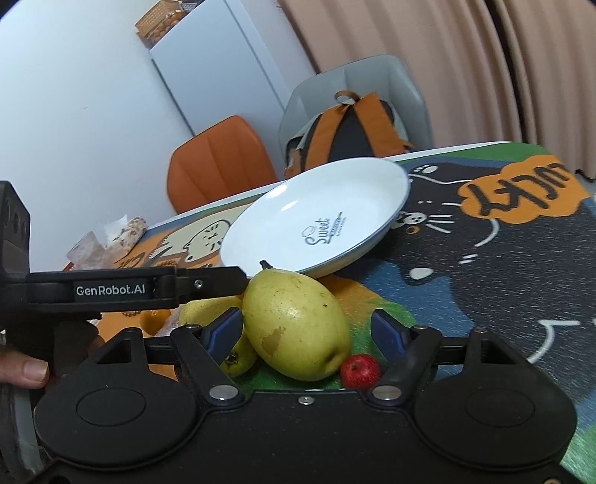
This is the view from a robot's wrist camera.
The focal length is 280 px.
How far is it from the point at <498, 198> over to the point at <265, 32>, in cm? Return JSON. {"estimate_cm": 109.1}
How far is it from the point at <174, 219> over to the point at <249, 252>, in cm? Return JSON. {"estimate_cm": 47.4}
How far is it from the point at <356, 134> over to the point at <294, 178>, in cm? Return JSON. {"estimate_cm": 35.1}
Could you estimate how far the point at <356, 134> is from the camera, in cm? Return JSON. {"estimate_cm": 63.0}
